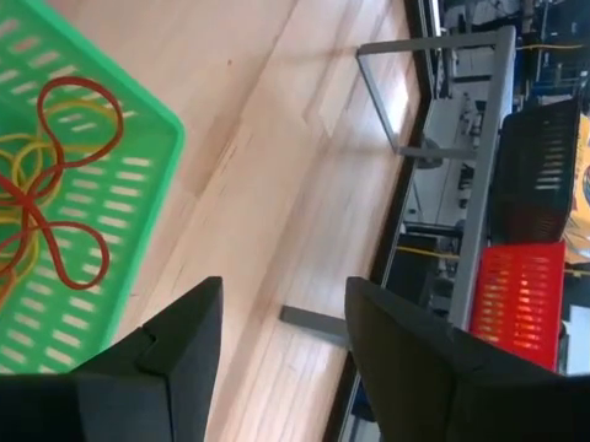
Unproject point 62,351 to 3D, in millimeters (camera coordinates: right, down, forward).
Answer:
(-90, 51, 146)

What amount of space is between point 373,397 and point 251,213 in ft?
0.780

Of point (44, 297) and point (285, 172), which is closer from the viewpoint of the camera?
point (44, 297)

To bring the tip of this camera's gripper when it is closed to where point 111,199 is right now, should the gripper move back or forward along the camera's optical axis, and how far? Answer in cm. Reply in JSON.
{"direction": "forward", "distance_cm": 5.5}

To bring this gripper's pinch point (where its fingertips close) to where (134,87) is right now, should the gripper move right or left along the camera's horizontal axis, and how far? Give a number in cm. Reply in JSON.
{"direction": "left", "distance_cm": 5.8}

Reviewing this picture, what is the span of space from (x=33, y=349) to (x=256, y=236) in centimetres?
19.6

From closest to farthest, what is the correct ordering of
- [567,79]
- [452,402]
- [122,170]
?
1. [452,402]
2. [122,170]
3. [567,79]

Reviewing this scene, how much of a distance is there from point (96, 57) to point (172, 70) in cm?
10.9

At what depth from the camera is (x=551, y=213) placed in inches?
13.04

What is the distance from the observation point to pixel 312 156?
1.322 feet

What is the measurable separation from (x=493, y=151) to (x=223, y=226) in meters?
0.239

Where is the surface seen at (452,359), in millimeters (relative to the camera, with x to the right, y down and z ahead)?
(25, 22, 67)

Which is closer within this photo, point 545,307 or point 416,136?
point 545,307

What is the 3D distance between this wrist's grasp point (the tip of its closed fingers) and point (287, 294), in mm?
280

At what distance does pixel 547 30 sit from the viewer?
11.900 ft

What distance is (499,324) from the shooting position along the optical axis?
0.340 meters

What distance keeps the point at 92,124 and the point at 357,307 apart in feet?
0.441

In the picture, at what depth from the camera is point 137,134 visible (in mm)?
165

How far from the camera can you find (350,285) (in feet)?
0.347

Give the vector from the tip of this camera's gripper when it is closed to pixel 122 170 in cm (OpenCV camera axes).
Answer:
(-7.5, -4.2, 5.9)

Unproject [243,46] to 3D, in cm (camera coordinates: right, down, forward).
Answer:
(-3.7, -12.6, 28.7)

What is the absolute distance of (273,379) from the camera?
376mm

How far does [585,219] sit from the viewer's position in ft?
1.190

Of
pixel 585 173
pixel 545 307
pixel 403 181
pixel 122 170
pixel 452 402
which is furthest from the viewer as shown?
pixel 403 181

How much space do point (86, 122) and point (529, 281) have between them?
344 mm

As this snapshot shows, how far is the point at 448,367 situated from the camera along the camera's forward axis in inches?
2.59

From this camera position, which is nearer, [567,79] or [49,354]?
[49,354]
